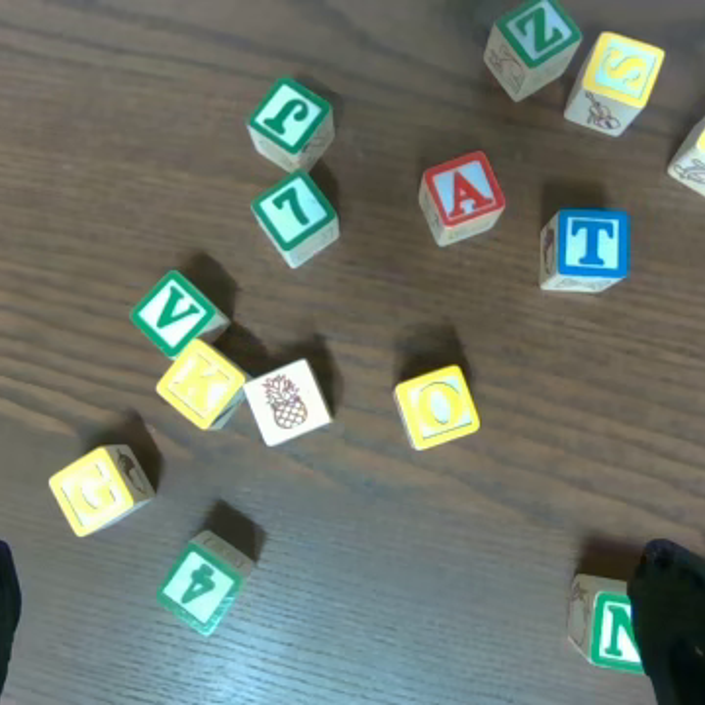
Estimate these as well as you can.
how far left or right do the fingers have to go to be in line with the blank yellow cube at column 102, row 488
a. 9.5 centimetres right
b. 9.5 centimetres left
b
how far left or right do the fingers have to go to be in line with the yellow-faced cube at column 433, row 398
a. 5.0 centimetres left
b. 5.0 centimetres right
b
How far forward until the jaws are level with the yellow-faced cube at column 433, row 398?
a. 27.3 centimetres
b. 16.8 centimetres
c. 10.3 centimetres
b
Tell me the distance between the camera and the blank yellow cube at column 102, row 488.
a. 7.6 centimetres
b. 14.6 centimetres
c. 28.0 centimetres
d. 54.0 centimetres
c
